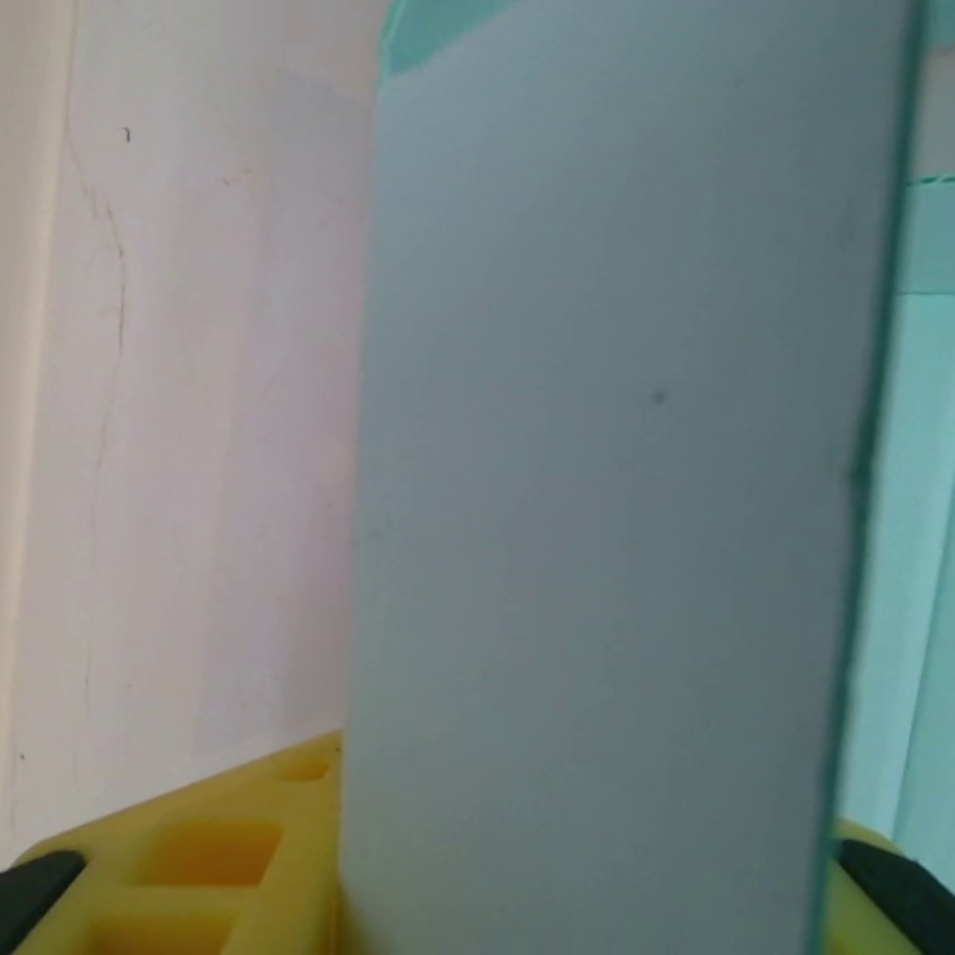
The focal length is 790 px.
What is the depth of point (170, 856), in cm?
6.8
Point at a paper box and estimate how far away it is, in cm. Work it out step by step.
Location: (625, 436)
Edge pixels: (358, 459), (855, 489)
Size in the image = √((855 - 358)² + (489 - 459)²) = 498 px
Real size ≈ 3.3 cm
Distance = focal length · real size / size in the image = 790 · 3.3 / 498 = 5.2 cm
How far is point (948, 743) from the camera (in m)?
0.12
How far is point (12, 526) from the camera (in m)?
0.36
